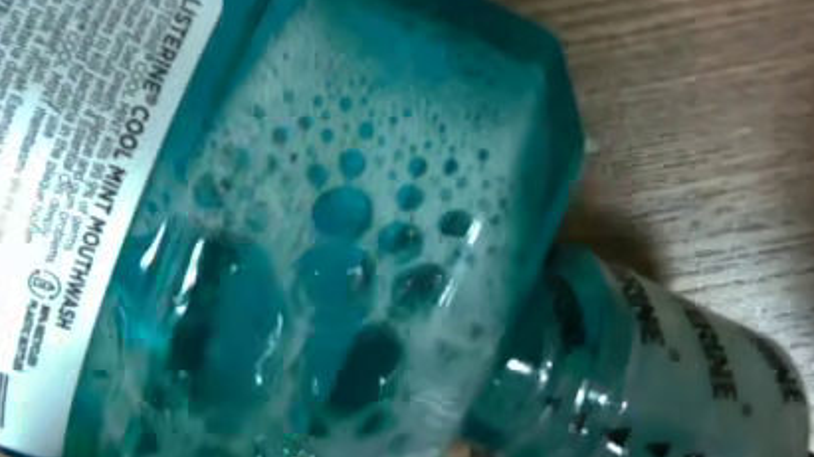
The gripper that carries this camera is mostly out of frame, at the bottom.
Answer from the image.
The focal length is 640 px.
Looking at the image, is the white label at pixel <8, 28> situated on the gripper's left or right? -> left
